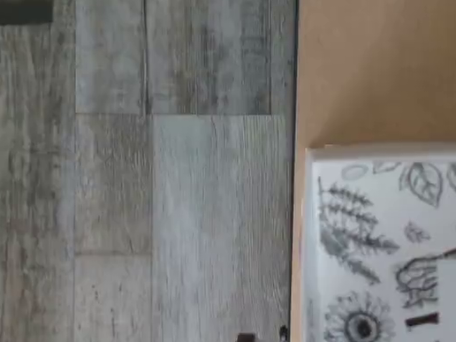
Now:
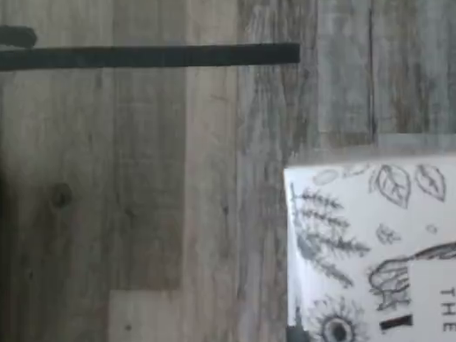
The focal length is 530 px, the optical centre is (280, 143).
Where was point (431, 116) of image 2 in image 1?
[220, 92]
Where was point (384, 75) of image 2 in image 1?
[162, 39]
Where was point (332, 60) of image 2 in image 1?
[95, 19]
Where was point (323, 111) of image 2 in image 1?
[82, 86]
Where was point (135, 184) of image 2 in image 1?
out of view
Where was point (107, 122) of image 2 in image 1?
out of view
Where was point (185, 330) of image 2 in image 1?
out of view
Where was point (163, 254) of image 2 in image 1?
out of view
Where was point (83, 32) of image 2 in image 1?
out of view
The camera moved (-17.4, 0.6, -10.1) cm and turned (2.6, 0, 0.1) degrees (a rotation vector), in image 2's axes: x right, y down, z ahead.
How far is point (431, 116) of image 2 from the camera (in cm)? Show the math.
Match in image 1: (220, 92)
Lens distortion: small
Corrected for the turn = (220, 92) rotated by (-2.6, 0, -0.1) degrees = (220, 116)
Parallax in x = 220 - 431 = -211 px
Pixels from centre = 220 - 280 = -60 px
Depth = (focal length × move right - pixels from centre × move ahead) / parallax = (530 × (-17.4) - (-60) × (-10.1)) / (-211) = (-9222 - 606) / (-211) = -9828 / (-211) = 46.6 cm
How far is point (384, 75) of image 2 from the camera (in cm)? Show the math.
Match in image 1: (162, 39)
Lens distortion: small
Corrected for the turn = (162, 39) rotated by (-2.6, 0, -0.1) degrees = (163, 64)
Parallax in x = 163 - 384 = -221 px
Pixels from centre = 163 - 280 = -117 px
Depth = (focal length × move right - pixels from centre × move ahead) / parallax = (530 × (-17.4) - (-117) × (-10.1)) / (-221) = (-9222 - 1181.7) / (-221) = -10403.7 / (-221) = 47.1 cm
